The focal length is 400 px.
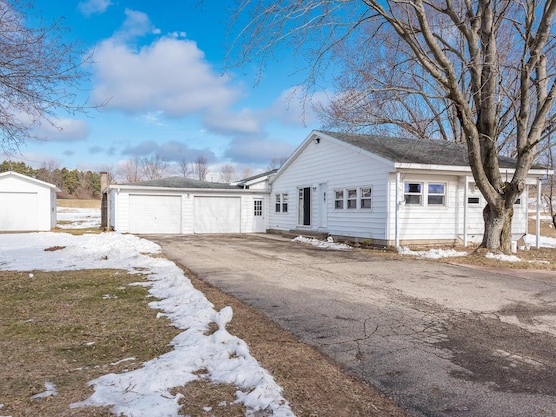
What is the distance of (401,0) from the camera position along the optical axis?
371 inches

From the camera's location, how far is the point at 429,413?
9.23ft

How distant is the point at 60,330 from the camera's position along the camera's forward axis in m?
4.43

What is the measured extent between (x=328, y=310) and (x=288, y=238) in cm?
1318

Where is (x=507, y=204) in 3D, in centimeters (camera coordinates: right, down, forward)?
(640, -11, 1136)

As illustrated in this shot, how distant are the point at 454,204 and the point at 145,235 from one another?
13.8 m

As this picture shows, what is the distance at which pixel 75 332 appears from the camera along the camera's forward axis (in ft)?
14.3

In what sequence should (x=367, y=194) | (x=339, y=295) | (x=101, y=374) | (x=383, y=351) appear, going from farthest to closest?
(x=367, y=194) > (x=339, y=295) > (x=383, y=351) > (x=101, y=374)

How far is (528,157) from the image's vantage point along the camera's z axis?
11.0 meters

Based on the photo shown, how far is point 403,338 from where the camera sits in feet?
14.4

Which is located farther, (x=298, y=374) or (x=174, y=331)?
(x=174, y=331)

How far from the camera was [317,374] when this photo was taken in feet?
11.1

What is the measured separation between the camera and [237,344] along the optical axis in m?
3.87

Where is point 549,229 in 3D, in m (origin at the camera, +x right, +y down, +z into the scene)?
(21.04, 1.63, 31.59)

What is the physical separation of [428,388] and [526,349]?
159 centimetres

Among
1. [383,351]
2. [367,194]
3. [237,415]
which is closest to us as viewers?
[237,415]

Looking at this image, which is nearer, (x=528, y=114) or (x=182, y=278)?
(x=182, y=278)

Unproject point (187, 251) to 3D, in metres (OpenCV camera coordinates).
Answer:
(-2.87, 1.37, 12.79)

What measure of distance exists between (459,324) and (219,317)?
2895 mm

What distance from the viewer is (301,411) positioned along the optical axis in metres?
2.71

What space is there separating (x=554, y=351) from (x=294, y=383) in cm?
276

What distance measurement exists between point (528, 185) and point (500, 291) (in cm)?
1053

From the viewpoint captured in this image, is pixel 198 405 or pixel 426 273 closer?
pixel 198 405
